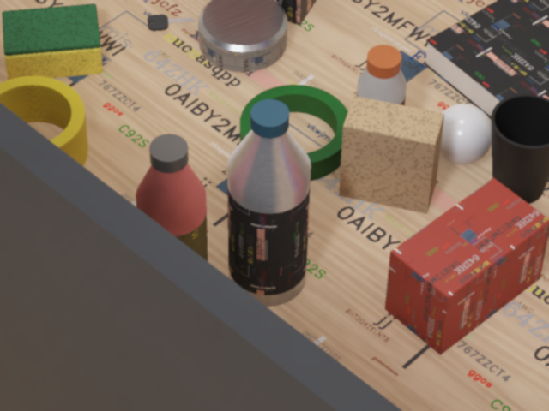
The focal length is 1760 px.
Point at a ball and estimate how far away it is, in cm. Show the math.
Location: (465, 134)
Opposite edges: (465, 104), (465, 163)
Apparent span = 163 - 104 = 59 px
True span ≈ 5.3 cm
Depth = focal length * true span / apparent span = 1760 * 5.3 / 59 = 158.1 cm
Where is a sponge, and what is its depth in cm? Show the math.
Location: (52, 41)
Opposite edges: (48, 7), (54, 77)
Apparent span = sqrt((54 - 48)^2 + (77 - 7)^2) = 70 px
True span ≈ 6.8 cm
Depth = focal length * true span / apparent span = 1760 * 6.8 / 70 = 171.0 cm
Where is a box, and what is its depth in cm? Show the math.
Location: (390, 154)
Opposite edges: (343, 145), (438, 164)
Apparent span = sqrt((438 - 343)^2 + (164 - 145)^2) = 97 px
True span ≈ 8.4 cm
Depth = focal length * true span / apparent span = 1760 * 8.4 / 97 = 152.4 cm
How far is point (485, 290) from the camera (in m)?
1.434
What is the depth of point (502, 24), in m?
1.674
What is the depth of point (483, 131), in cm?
155.8
